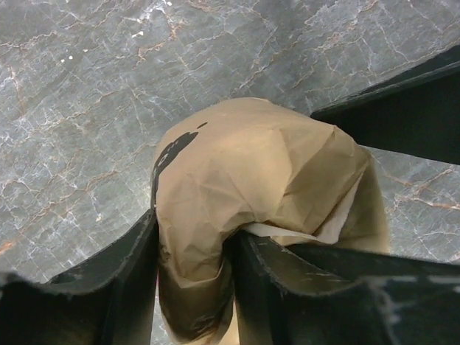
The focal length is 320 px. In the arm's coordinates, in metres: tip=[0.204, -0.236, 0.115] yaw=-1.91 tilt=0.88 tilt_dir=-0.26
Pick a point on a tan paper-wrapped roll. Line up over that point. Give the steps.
Tan paper-wrapped roll: pixel (256, 165)
Spot straight below the gripper: (196, 217)
Offset right in the picture ≈ 0.025 m
Offset up in the picture ≈ 0.023 m
Picture right, in the arm's axes = (cos(yaw), sin(yaw)) = (cos(-1.91), sin(-1.91)) = (-0.333, -0.943)
Picture up, in the arm's axes = (-sin(yaw), cos(yaw)) = (0.943, -0.333)
Move = offset right × picture right + offset up × picture up = 0.025 × (-0.333, -0.943) + 0.023 × (0.943, -0.333) = (0.013, -0.031) m
Goal = tip + move = (0.204, -0.236) + (0.013, -0.031) = (0.217, -0.267) m
Length of the move = √(0.013² + (-0.031)²) = 0.034 m
Lined up to begin with (within 0.02 m)? 0.034 ≥ 0.02, so no
